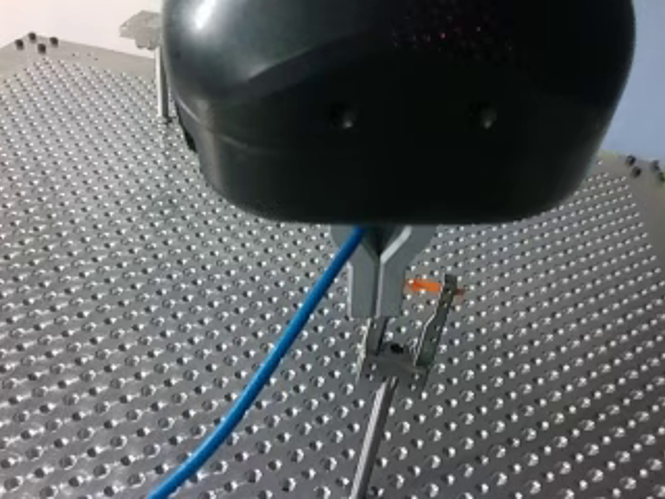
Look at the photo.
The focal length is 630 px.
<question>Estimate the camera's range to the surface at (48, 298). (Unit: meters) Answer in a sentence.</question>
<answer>The surface at (48, 298) sits 0.453 meters from the camera.</answer>
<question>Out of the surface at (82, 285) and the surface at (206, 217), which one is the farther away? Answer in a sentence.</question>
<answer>Of the surface at (82, 285) and the surface at (206, 217), the camera is farther from the surface at (206, 217).</answer>
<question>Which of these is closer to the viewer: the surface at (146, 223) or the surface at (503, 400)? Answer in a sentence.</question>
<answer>In the depth comparison of the surface at (146, 223) and the surface at (503, 400), the closer one is the surface at (503, 400).</answer>
